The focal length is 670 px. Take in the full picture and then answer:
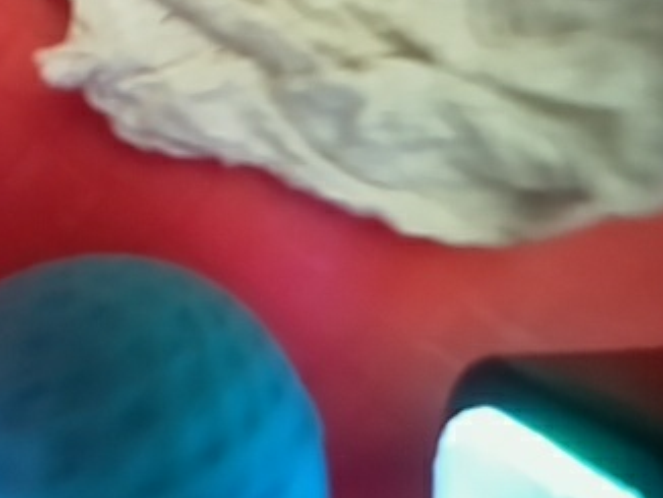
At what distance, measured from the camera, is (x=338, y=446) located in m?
0.085

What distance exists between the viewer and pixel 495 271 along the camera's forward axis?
8.3cm

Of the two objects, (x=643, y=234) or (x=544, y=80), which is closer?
(x=544, y=80)

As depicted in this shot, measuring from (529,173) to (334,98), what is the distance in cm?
2.0

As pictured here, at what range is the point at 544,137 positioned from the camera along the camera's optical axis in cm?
6.6

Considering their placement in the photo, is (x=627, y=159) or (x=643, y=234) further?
(x=643, y=234)

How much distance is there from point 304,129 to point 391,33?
0.012m

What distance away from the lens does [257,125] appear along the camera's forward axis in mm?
65

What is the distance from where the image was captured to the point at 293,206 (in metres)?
0.074

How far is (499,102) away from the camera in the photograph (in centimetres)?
6.5

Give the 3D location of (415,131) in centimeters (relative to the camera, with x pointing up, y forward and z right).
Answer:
(1.1, 6.6, 0.8)

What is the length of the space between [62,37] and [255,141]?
22 millimetres

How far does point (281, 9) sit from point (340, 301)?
34 millimetres

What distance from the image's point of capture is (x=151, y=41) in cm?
6.1

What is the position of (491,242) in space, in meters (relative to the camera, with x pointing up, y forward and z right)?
(0.001, 0.074, 0.017)

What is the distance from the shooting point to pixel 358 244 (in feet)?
0.253

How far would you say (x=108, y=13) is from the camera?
0.059 m

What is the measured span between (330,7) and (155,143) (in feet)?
0.070

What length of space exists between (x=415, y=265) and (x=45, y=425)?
0.151ft

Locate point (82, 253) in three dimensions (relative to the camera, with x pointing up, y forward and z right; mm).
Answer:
(-1, 69, -26)
